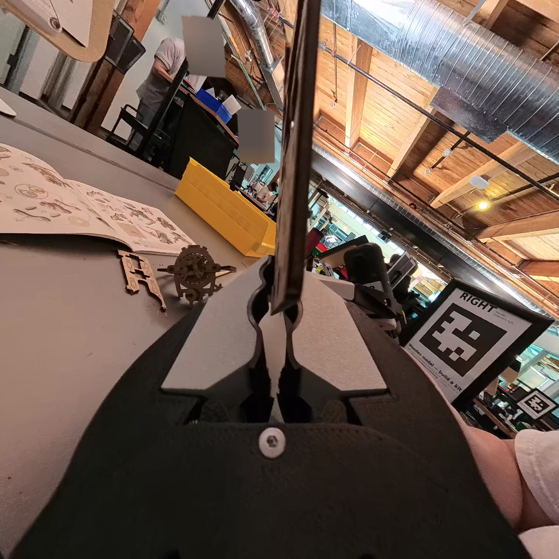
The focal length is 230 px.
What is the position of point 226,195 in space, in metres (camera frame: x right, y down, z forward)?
(-0.129, -0.205, 0.571)

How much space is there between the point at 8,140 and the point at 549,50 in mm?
3769

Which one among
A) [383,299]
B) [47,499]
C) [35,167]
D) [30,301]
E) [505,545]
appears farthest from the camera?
[35,167]

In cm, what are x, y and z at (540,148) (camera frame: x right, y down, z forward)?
(220.4, -110.2, 197.9)

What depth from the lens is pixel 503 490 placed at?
264mm

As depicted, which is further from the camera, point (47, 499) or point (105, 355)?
point (105, 355)

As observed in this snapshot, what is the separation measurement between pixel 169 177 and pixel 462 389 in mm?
1043

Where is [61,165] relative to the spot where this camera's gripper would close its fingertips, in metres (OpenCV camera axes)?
(-0.295, -0.141, 0.165)

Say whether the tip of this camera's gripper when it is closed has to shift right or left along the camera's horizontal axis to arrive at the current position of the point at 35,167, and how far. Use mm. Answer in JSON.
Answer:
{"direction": "left", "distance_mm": 241}

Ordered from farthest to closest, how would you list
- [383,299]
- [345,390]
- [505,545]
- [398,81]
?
[398,81]
[383,299]
[345,390]
[505,545]

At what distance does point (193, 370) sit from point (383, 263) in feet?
0.830

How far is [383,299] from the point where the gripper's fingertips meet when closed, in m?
0.103

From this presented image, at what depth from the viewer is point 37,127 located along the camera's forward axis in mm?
371

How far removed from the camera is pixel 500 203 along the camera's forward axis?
4313 mm

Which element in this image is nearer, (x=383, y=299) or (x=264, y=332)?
(x=383, y=299)

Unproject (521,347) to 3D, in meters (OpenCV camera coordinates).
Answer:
(0.546, 0.153, 0.530)

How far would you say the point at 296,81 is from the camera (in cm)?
7.1

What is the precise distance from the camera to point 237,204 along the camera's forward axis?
564mm

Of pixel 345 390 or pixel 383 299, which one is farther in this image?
pixel 383 299

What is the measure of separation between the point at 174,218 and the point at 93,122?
278.2cm

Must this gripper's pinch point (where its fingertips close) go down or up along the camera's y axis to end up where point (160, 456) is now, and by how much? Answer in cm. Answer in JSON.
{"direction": "down", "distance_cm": 5.1}

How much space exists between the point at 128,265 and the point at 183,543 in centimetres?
23.8

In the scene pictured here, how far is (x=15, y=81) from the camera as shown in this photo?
2.700 metres

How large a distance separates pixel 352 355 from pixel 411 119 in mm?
5326

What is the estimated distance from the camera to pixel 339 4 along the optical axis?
2.113 m

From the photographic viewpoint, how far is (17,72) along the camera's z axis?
267.4 centimetres

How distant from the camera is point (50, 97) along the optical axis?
3.253 meters
